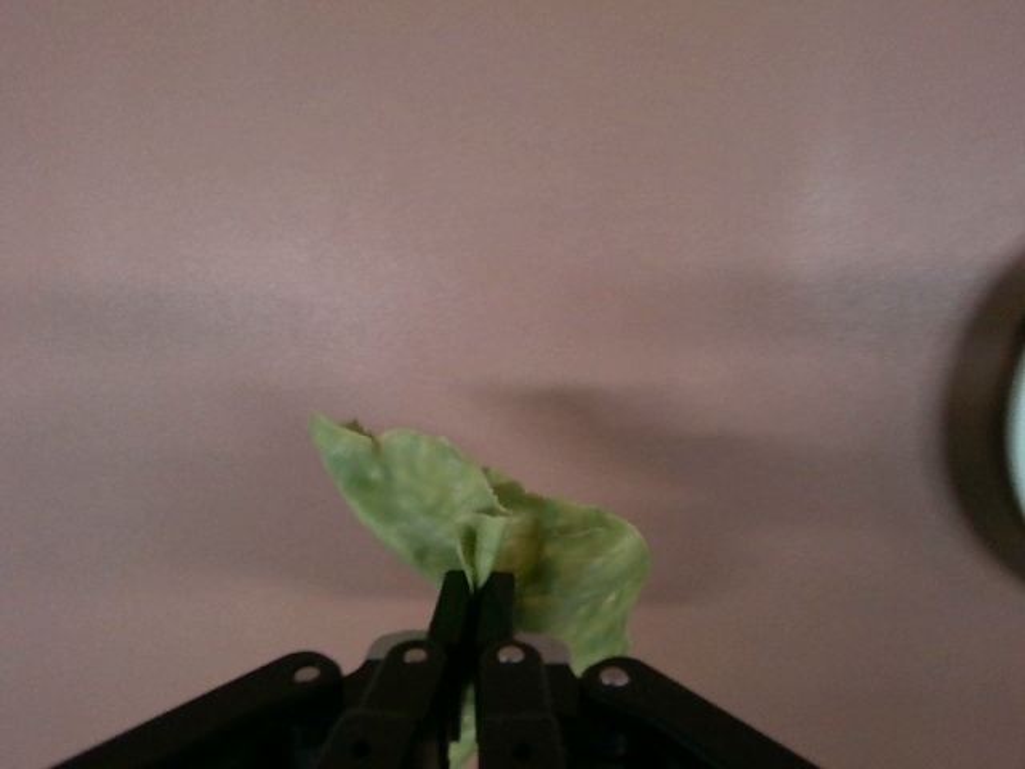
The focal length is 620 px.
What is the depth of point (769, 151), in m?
0.27
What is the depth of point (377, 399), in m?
0.30
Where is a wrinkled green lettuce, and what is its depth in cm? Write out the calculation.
Position in the image: (446, 513)
Endpoints: (312, 418), (626, 611)
Apparent size = √((626 − 312)² + (611 − 418)²) = 369 px
Real size ≈ 9.9 cm
Distance = focal length × real size / apparent size = 620 × 9.9 / 369 = 16.6 cm
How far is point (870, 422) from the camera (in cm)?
28.4
